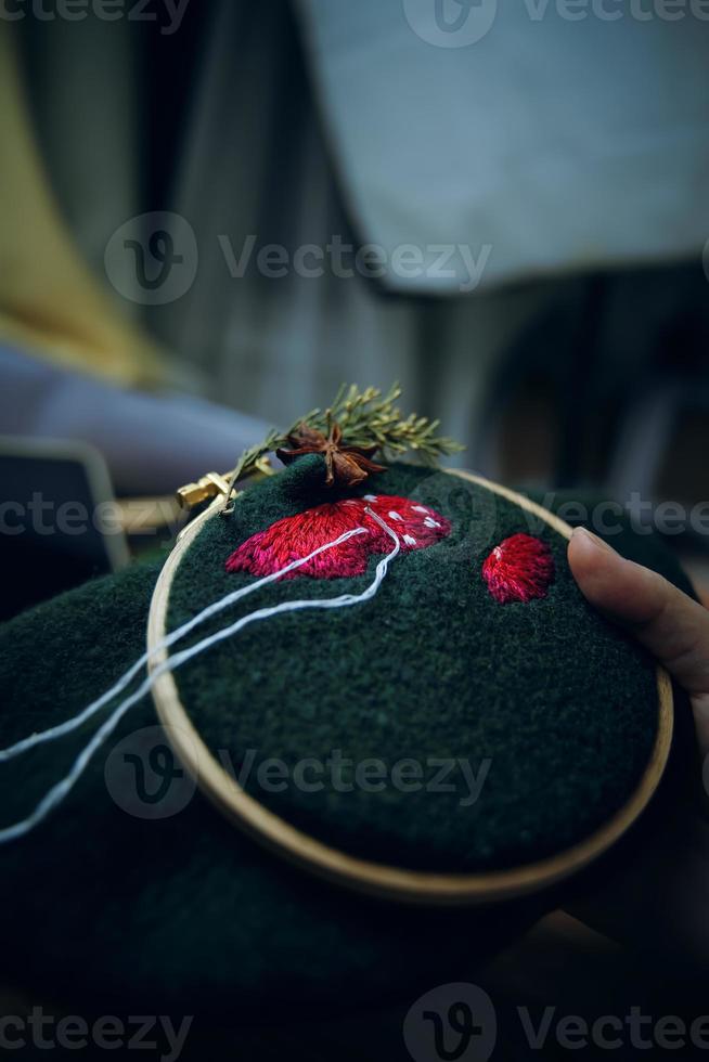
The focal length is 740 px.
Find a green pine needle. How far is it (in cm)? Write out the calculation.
Position in the image: (362, 429)
Opposite edges: (243, 453), (438, 423)
Size in pixels = sqrt((438 - 243)^2 + (453 - 423)^2) = 197 px
True size ≈ 5.9 cm
Distance = focal length * true size / size in pixels = 740 * 5.9 / 197 = 22.2 cm
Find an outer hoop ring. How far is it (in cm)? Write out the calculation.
Position in the image: (369, 869)
Opposite edges: (160, 722), (611, 843)
Size in pixels = sqrt((611 - 160)^2 + (843 - 722)^2) = 467 px
True size ≈ 9.9 cm
Distance = focal length * true size / size in pixels = 740 * 9.9 / 467 = 15.7 cm
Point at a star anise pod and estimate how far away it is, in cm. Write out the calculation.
Position in the image: (333, 453)
Opposite edges: (288, 438), (382, 471)
Size in pixels = sqrt((382 - 288)^2 + (471 - 438)^2) = 100 px
True size ≈ 2.8 cm
Distance = focal length * true size / size in pixels = 740 * 2.8 / 100 = 20.7 cm
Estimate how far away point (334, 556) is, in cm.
18.8
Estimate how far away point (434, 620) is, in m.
0.182
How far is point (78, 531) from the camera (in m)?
0.327
